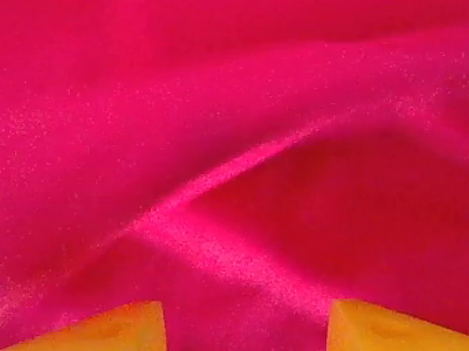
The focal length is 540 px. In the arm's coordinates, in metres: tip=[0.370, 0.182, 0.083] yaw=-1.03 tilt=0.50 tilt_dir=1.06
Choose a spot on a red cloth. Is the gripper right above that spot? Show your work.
Red cloth: at (237, 61)
Where the gripper would land: (305, 236)
Offset right in the image ~ -0.020 m
Offset up in the image ~ 0.053 m
Image right, in the arm's axes = (cos(yaw), sin(yaw)) = (cos(-1.03), sin(-1.03)) = (0.515, -0.857)
Image up, in the arm's axes = (-sin(yaw), cos(yaw)) = (0.857, 0.515)
Move = offset right * image right + offset up * image up = -0.020 * (0.515, -0.857) + 0.053 * (0.857, 0.515) = (0.035, 0.044) m
New position = tip + move = (0.370, 0.182) + (0.035, 0.044) = (0.405, 0.226) m
Length of the move = sqrt(0.035**2 + 0.044**2) = 0.056 m
Lined up (within 0.02 m)? 0.056 >= 0.02, so no
